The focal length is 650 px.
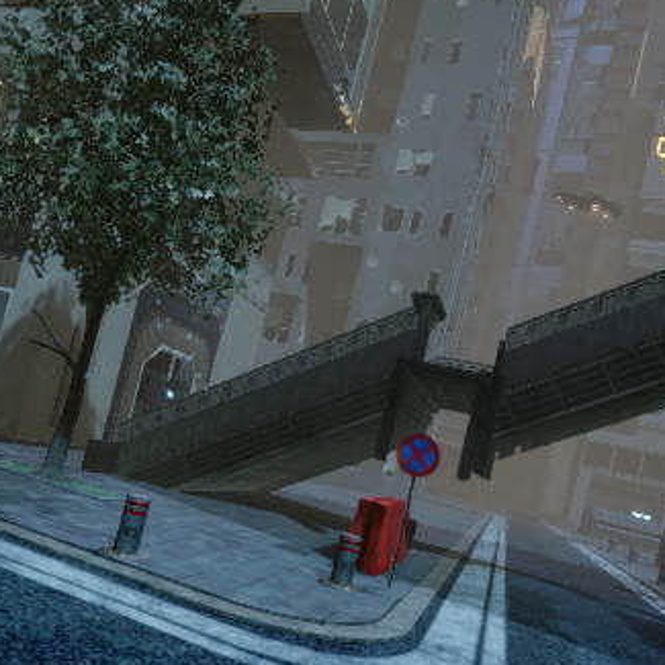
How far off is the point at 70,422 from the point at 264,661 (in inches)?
243

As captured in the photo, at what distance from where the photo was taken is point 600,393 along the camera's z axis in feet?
33.9

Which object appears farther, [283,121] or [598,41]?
[598,41]

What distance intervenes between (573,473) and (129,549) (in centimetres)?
7803

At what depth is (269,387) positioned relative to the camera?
38.3ft

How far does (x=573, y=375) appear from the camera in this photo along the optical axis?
1049 centimetres

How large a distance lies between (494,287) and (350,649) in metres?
66.4

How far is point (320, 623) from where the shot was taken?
5.35 m

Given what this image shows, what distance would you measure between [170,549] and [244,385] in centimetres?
536

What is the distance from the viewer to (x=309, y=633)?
5012mm

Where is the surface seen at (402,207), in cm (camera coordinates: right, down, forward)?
(323, -608, 3449)

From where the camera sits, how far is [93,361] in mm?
15588

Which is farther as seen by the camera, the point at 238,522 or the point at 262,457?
the point at 262,457

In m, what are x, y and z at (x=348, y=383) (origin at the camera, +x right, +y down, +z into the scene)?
(0.21, 0.93, 11.37)

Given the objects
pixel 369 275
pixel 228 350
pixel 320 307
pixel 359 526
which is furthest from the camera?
pixel 320 307

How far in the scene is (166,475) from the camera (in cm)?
1168

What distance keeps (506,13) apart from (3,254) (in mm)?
29589

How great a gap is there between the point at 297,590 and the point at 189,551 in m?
1.29

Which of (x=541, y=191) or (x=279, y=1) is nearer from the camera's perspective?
(x=279, y=1)

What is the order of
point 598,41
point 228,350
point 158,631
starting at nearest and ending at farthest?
point 158,631 → point 228,350 → point 598,41

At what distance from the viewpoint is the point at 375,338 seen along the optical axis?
11405 mm

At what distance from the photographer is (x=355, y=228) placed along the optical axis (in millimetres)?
34918

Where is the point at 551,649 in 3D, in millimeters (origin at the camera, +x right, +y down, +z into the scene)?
(2239, 3335, 6878)
